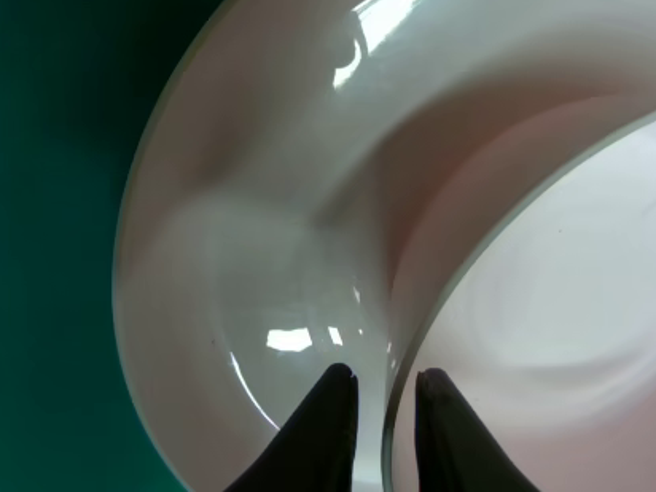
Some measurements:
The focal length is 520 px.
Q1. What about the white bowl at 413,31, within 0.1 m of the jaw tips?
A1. yep

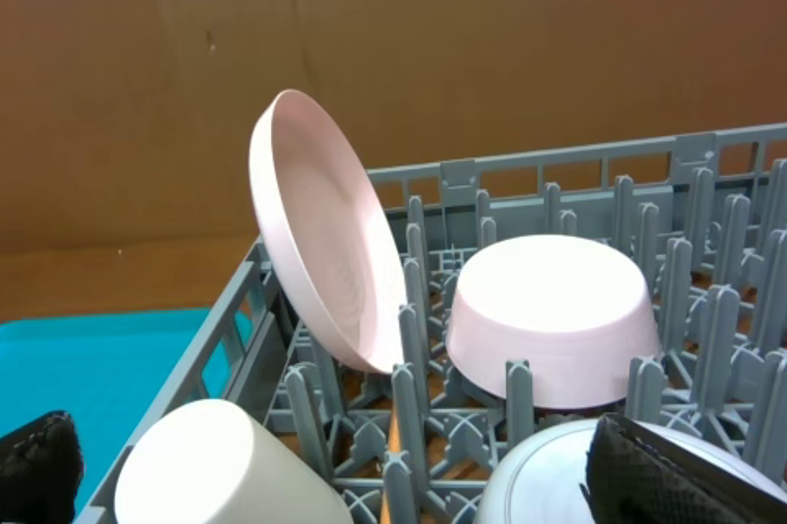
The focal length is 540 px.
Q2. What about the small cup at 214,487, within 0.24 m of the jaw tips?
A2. yep

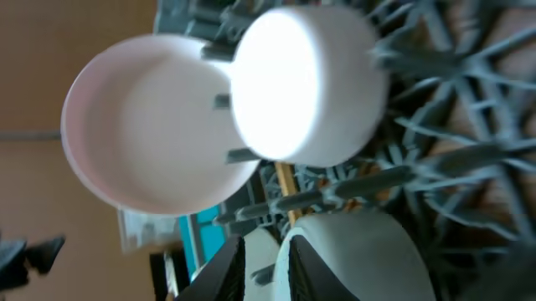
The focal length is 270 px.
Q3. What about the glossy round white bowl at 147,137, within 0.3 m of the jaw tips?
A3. yep

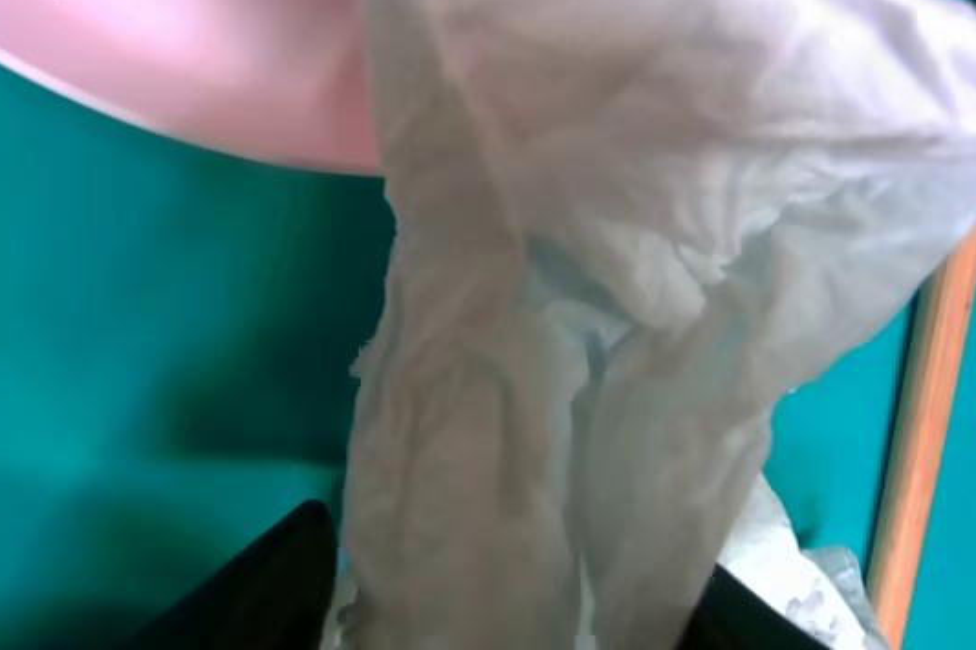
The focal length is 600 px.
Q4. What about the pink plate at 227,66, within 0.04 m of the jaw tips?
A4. nope

